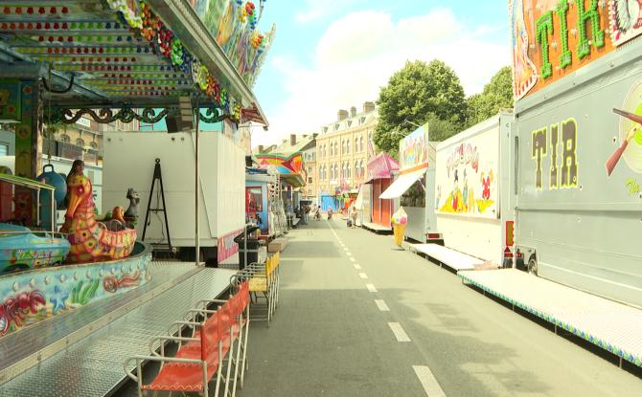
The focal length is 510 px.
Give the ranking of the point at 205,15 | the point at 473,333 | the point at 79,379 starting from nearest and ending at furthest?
the point at 79,379, the point at 205,15, the point at 473,333

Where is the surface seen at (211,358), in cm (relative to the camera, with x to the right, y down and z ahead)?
(-79, 115, 370)

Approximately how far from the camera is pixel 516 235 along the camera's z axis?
9.67m

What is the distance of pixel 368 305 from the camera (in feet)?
28.2

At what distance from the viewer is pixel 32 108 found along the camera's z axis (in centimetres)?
718

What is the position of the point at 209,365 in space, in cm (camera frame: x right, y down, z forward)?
(-79, 118, 362)

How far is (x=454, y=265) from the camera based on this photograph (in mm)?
11852

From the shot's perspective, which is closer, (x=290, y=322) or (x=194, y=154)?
(x=290, y=322)

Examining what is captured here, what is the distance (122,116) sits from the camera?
32.6 ft

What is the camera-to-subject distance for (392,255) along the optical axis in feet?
55.7

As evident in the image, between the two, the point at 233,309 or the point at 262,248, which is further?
the point at 262,248

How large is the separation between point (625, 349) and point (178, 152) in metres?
7.24

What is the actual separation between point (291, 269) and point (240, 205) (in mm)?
2752

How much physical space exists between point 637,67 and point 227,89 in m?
5.23

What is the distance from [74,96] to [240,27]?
150 inches

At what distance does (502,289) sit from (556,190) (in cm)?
176

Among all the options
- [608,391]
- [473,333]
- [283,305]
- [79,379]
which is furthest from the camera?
[283,305]

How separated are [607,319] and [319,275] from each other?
7.42 meters

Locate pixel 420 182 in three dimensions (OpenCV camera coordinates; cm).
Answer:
(408, -67, 2116)

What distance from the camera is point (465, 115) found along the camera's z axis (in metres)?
46.1

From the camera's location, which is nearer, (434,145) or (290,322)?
(290,322)

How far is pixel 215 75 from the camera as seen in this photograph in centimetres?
675

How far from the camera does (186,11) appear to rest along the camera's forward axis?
474 cm
